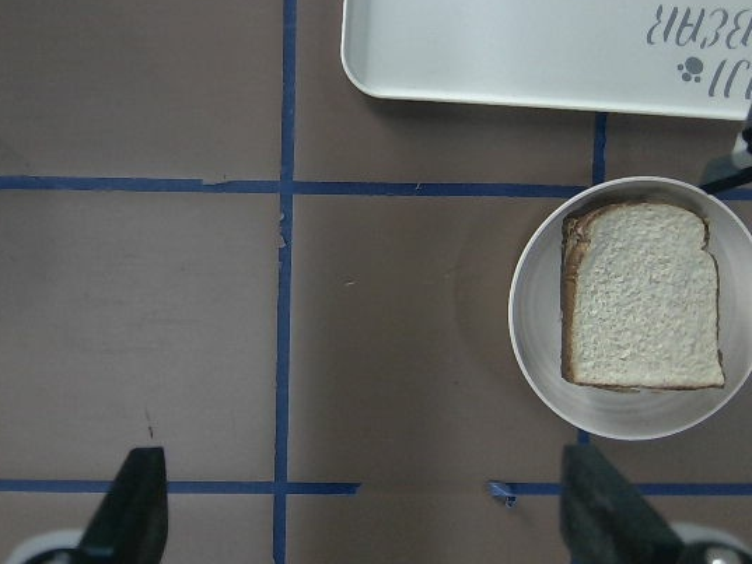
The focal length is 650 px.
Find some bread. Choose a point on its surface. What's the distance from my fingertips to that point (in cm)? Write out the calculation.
Where the fingertips would meet: pixel (358, 463), depth ≈ 16.0 cm
Bread: pixel (637, 263), depth ≈ 47.4 cm
Forward = object depth - fingertip depth = 47.4 - 16.0 = 31.4 cm
Right of the fingertips ≈ 22.9 cm
Down from the fingertips ≈ -3.3 cm
Straight-line distance = √(forward² + right² + down²) = √(31.4² + 22.9² + (-3.3)²) = 39.0 cm
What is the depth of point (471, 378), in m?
0.511
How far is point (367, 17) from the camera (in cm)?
48.5
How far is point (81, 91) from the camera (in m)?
0.488
